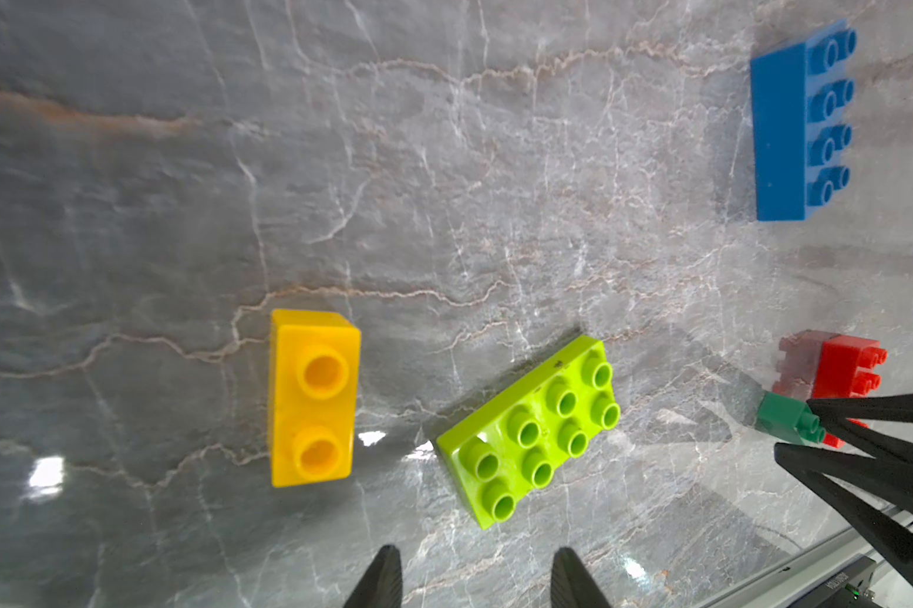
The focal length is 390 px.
Input: Camera distance of the lime-green brick @ (533, 428)?
[A] 122 millimetres
[B] 71 millimetres
Output: A
Input: What depth does the camera see the blue brick @ (803, 90) at?
[A] 151 millimetres
[B] 75 millimetres
Output: A
Input: distance the yellow brick @ (314, 340) and the lime-green brick @ (533, 428)
[A] 103 millimetres
[B] 209 millimetres
[C] 147 millimetres
[D] 72 millimetres
Output: D
Input: How long is the lime-green brick @ (533, 428) physically?
[A] 42 millimetres
[B] 126 millimetres
[C] 88 millimetres
[D] 61 millimetres
Output: D
Input: Compute the depth of the yellow brick @ (314, 340) in camera coordinates.
[A] 18 millimetres
[B] 37 millimetres
[C] 75 millimetres
Output: C
